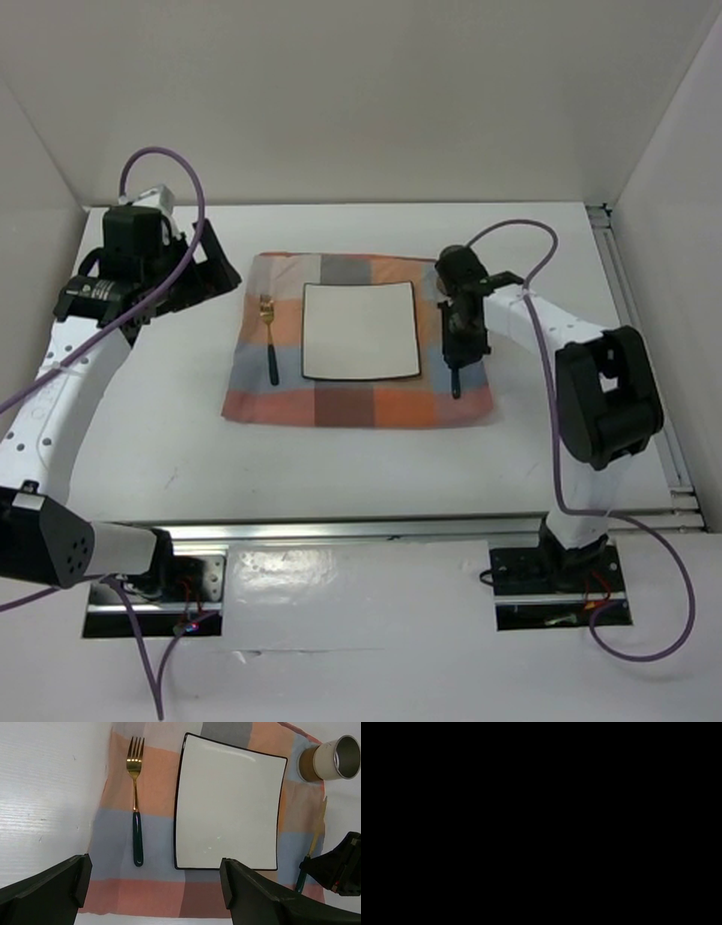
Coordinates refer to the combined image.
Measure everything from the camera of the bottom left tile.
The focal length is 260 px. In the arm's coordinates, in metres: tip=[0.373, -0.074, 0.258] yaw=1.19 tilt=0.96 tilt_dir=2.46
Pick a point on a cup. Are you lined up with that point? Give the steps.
Cup: pixel (330, 759)
Where the gripper would land if lowered vertically: (96, 847)
Gap right in the picture ≈ 0.388 m
Gap up in the picture ≈ 0.154 m
Picture right, in the arm's axes = (cos(yaw), sin(yaw)) = (cos(1.19), sin(1.19)) = (0.372, 0.928)
Picture up, in the arm's axes = (-sin(yaw), cos(yaw)) = (-0.928, 0.372)
Move = gap right · picture right + gap up · picture up = 0.388 · (0.372, 0.928) + 0.154 · (-0.928, 0.372) = (0.001, 0.417) m
Goal = tip + move = (0.373, -0.074) + (0.001, 0.417) = (0.374, 0.343) m
Length of the move = √(0.001² + 0.417²) = 0.417 m
Lined up (within 0.02 m)? 0.417 ≥ 0.02, so no
